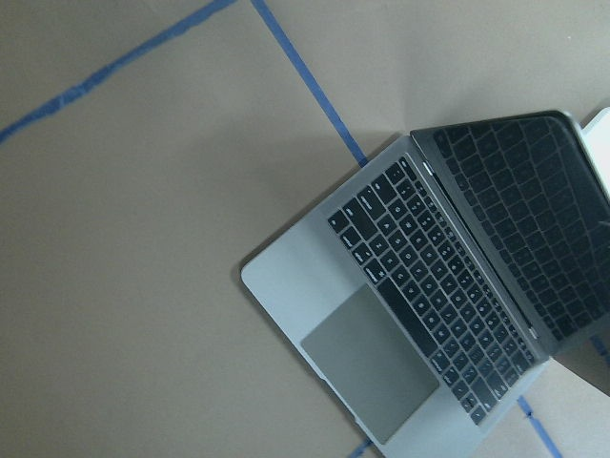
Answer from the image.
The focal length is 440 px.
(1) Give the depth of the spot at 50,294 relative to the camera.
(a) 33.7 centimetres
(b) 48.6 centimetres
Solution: (a)
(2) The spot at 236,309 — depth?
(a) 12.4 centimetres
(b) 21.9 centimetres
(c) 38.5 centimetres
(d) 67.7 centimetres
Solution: (c)
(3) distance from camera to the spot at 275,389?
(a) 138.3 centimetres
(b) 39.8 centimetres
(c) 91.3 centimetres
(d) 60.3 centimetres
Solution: (b)
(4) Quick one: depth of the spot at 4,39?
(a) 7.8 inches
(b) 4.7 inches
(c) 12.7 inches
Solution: (c)
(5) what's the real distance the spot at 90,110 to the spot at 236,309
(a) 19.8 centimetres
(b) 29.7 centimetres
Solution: (a)
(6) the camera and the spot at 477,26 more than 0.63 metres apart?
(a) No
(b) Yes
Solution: (a)
